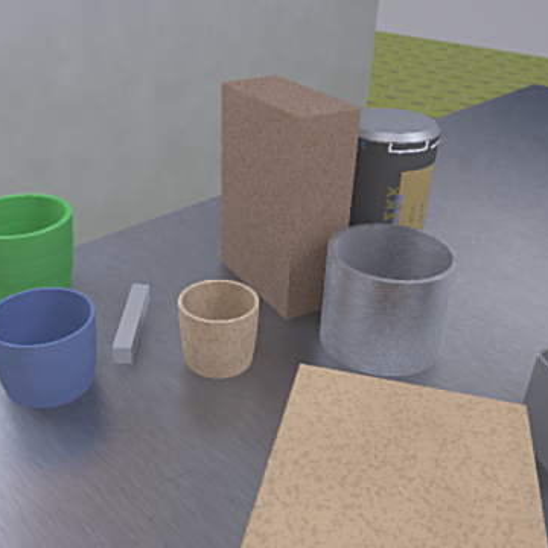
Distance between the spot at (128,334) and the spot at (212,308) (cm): 5.5
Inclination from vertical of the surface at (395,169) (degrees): 0
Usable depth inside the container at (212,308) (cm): 3.8
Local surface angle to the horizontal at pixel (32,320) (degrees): 86
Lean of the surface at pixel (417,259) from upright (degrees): 0
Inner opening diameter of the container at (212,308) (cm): 4.3
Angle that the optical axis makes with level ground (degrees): 30
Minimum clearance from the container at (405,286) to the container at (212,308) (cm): 4.4
